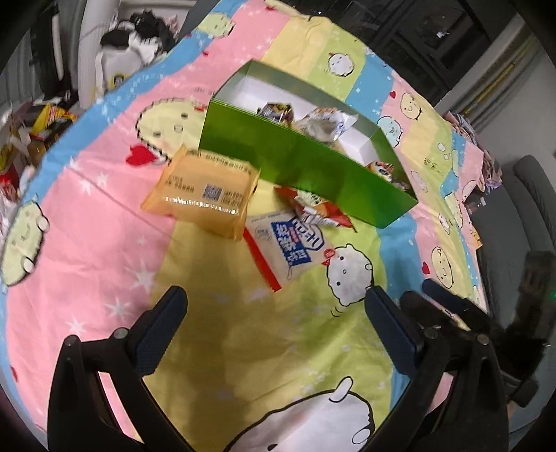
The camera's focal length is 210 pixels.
Point 132,94 — depth?
Options: 32.7 cm | 19.3 cm
Answer: 19.3 cm
Could you work out the distance between point 364,233 and point 322,123?
Options: 144.8 cm | 33.4 cm | 16.0 cm | 69.6 cm
Answer: 16.0 cm
How much is the distance from point 319,70 to point 139,77?
Options: 122.6 cm | 41.6 cm | 210.3 cm | 71.4 cm
Answer: 41.6 cm
Hey, which is nearer the camera, point 139,77 or point 319,70?
Options: point 319,70 | point 139,77
Answer: point 139,77
At what distance from the camera does point 364,233 appear?
Options: 27.1 cm | 45.2 cm
Answer: 27.1 cm
